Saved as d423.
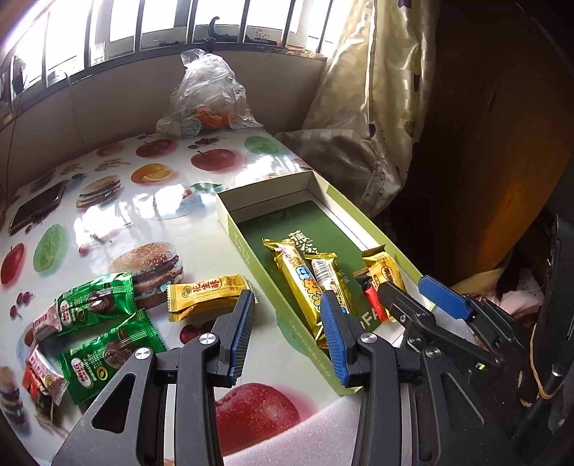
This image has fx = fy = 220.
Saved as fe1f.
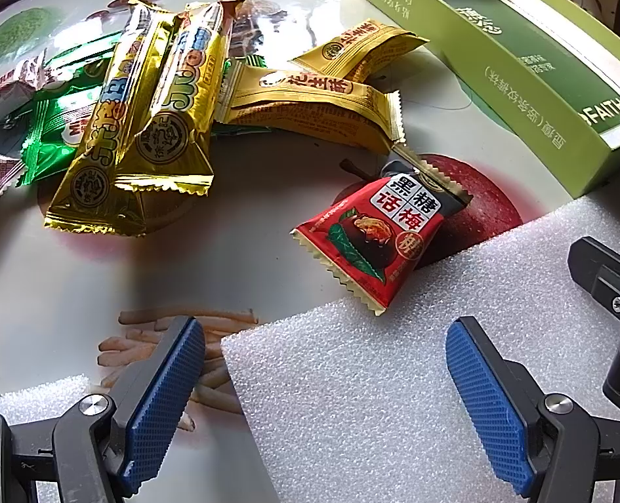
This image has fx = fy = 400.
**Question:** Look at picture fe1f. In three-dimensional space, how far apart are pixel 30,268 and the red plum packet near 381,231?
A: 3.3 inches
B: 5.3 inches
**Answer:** B

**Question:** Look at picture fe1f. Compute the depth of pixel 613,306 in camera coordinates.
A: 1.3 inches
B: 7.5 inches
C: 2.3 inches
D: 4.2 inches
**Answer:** D

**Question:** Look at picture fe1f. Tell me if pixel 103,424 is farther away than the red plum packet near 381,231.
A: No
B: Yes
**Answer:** A

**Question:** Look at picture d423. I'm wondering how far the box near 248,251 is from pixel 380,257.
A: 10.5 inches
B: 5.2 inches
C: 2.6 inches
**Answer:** B

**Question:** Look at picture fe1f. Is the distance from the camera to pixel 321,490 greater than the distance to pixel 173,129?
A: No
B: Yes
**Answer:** A

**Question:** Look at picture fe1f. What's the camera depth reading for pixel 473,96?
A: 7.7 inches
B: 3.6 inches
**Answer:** A

